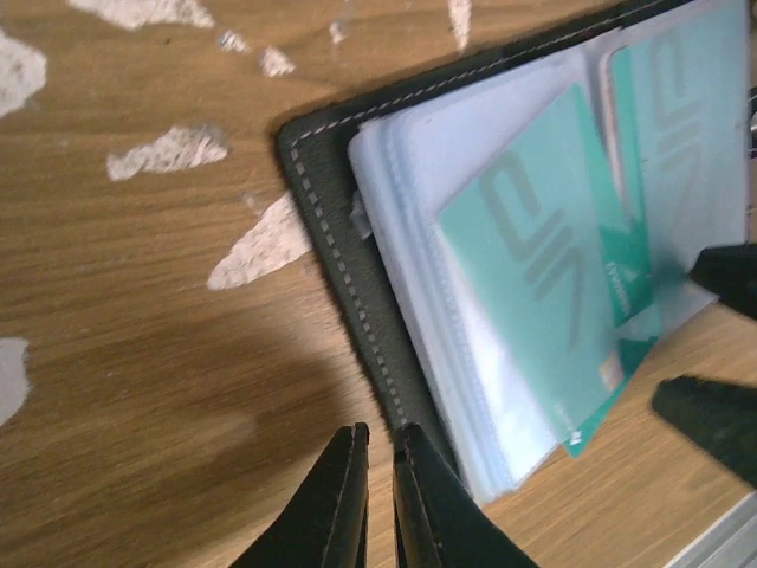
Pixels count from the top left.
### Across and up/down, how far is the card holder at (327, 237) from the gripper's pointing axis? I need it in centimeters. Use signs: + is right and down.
-1.1, -4.1

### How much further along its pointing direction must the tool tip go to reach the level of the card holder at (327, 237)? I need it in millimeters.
17

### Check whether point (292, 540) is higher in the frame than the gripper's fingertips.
no

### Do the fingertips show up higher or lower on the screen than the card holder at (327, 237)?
lower

